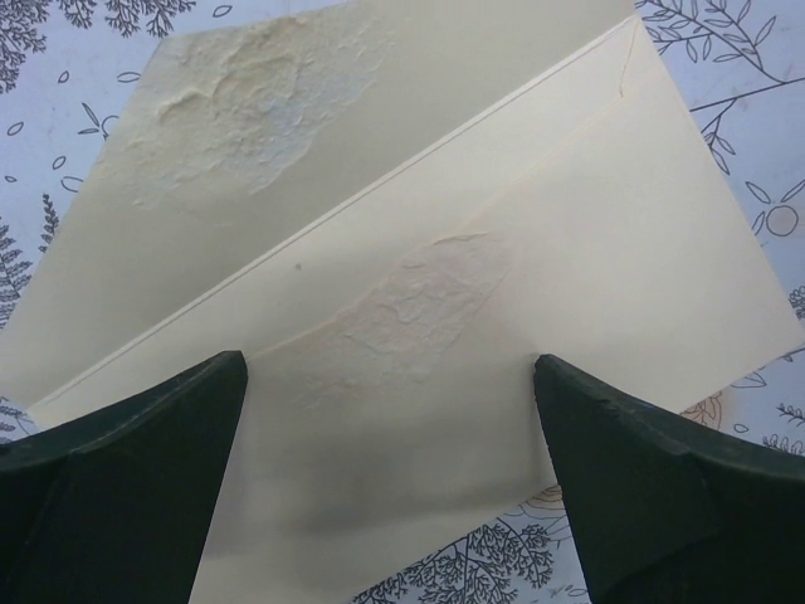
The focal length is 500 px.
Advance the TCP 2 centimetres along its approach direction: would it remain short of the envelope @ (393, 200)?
Yes
